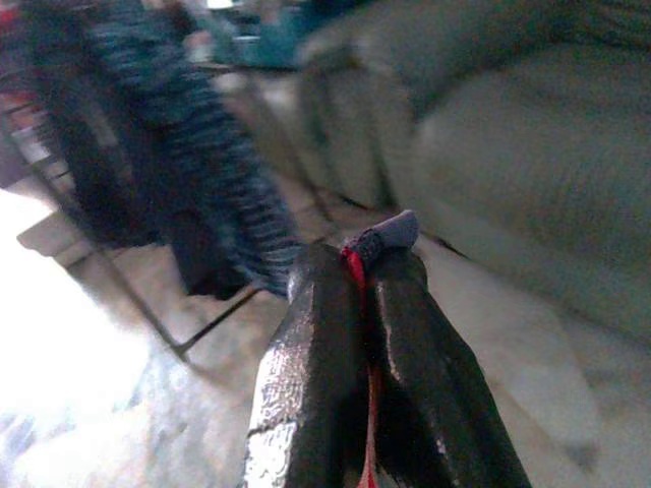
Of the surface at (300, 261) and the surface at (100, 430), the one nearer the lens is the surface at (300, 261).
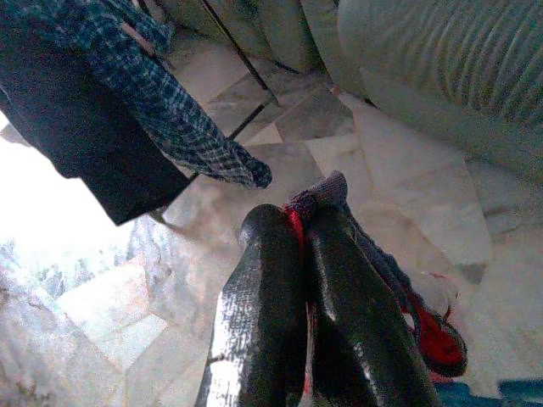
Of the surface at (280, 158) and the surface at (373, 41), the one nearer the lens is the surface at (373, 41).
